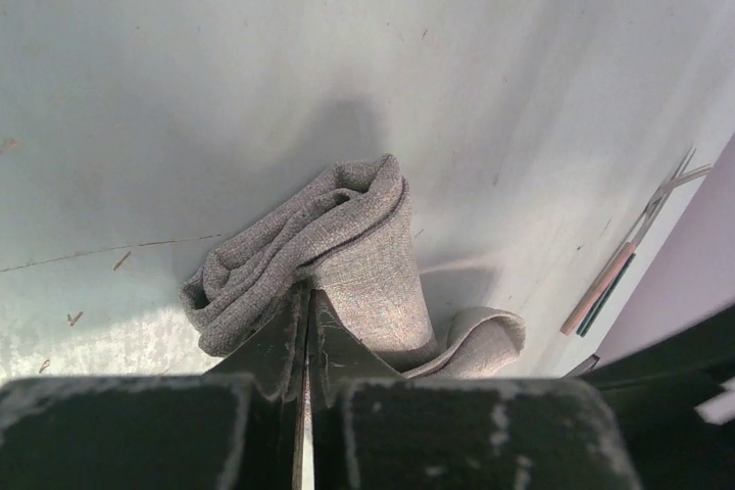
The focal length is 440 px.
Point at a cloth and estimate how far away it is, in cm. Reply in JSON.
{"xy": [331, 240], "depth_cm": 13.1}
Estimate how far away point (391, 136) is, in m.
0.154
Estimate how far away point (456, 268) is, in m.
0.237
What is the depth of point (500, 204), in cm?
23.3
